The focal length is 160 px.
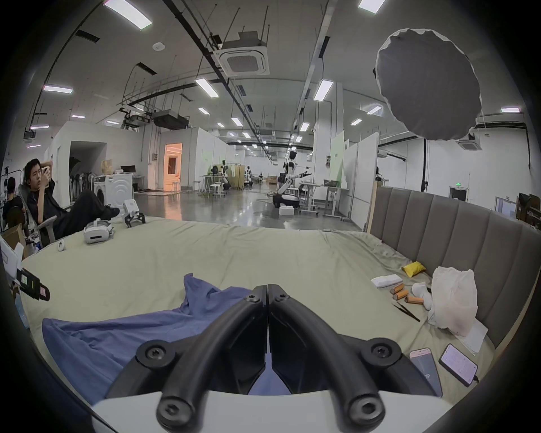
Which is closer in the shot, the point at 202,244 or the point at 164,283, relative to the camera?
the point at 164,283

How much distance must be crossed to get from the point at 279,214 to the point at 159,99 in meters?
7.34

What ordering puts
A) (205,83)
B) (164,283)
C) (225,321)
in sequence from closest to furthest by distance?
1. (225,321)
2. (164,283)
3. (205,83)

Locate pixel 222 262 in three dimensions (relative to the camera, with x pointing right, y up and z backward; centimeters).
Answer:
(-18.4, -17.5, -58.0)

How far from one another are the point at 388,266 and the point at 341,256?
229 mm

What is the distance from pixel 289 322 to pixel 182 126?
8.17 m

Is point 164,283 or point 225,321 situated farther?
point 164,283

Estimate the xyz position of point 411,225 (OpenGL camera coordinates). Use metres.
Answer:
(0.713, -0.043, -0.604)

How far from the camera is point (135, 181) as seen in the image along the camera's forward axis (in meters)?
5.48

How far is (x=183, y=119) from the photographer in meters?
5.63

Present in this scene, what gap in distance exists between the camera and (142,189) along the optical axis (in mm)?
5738

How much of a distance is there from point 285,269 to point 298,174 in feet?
12.31

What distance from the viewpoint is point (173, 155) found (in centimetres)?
631.7

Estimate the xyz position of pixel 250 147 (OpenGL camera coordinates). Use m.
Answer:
(-0.953, 3.208, -6.945)

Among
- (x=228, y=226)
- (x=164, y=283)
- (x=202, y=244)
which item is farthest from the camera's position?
(x=228, y=226)

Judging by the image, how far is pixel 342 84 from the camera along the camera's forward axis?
444.3cm

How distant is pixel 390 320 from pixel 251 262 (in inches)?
20.22

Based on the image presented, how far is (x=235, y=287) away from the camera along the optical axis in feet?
1.35

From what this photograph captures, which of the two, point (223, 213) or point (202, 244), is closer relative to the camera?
point (202, 244)

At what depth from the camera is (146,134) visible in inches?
209.53

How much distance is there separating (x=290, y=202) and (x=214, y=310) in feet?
12.34

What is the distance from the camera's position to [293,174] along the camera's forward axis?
4010mm

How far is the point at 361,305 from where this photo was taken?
37.2cm
